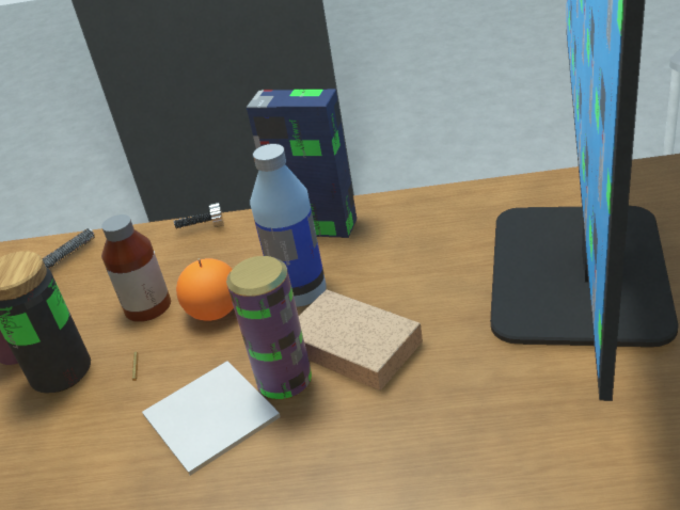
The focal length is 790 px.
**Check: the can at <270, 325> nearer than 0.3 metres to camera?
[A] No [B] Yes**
[A]

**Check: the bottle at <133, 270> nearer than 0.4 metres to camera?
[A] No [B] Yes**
[A]

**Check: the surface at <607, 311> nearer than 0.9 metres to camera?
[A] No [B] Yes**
[B]

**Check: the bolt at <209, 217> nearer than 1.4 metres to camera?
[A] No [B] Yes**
[B]

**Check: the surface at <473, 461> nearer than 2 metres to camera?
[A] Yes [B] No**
[A]

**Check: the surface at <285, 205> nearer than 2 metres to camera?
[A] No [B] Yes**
[B]

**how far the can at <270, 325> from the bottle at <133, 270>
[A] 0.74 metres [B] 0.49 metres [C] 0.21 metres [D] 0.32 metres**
[C]

